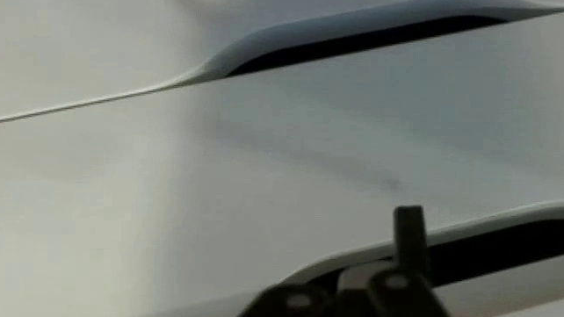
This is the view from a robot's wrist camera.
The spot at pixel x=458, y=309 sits nineteen centimetres from the camera.
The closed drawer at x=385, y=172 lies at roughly twenty-two centimetres from the camera.
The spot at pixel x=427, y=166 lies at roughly twenty-two centimetres from the camera.
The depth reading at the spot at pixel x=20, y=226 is twenty-three centimetres.
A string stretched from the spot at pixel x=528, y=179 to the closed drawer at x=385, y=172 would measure five centimetres.
